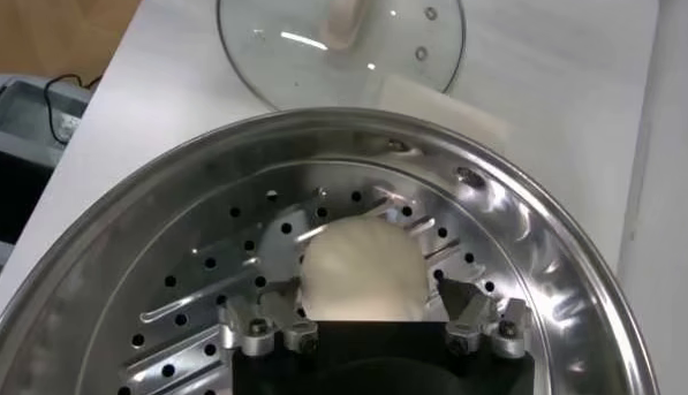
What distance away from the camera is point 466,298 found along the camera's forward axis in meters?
0.190

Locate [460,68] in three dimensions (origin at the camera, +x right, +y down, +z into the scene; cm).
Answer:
(14.2, -15.7, 46.0)

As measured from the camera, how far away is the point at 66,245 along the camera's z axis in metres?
0.198

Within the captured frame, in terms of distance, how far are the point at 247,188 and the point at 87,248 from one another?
0.100m

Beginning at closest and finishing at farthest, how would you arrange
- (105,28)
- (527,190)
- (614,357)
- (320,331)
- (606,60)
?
(320,331), (614,357), (527,190), (606,60), (105,28)

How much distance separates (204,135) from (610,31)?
56.4cm

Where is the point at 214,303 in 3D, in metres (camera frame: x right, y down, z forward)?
(-0.088, 0.072, 0.258)

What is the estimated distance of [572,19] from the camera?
1.650 ft

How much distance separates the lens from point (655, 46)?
1.615 ft

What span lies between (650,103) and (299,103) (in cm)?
43.7

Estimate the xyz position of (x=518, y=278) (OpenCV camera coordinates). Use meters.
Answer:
(0.121, 0.056, 0.261)

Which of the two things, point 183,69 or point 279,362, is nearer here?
point 279,362

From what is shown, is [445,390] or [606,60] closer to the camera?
[445,390]

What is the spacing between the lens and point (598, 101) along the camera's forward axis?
48.9 cm

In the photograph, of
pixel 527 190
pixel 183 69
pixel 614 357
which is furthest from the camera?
pixel 183 69

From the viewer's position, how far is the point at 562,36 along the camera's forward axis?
1.625 ft

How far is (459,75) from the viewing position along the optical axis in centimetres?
45.8

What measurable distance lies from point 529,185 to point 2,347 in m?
0.297

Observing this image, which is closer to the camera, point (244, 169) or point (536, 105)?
point (244, 169)

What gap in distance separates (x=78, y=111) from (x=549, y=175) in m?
1.030

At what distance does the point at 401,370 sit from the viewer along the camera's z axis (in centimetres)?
13.4

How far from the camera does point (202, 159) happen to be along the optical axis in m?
0.237

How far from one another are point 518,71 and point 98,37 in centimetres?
114.0
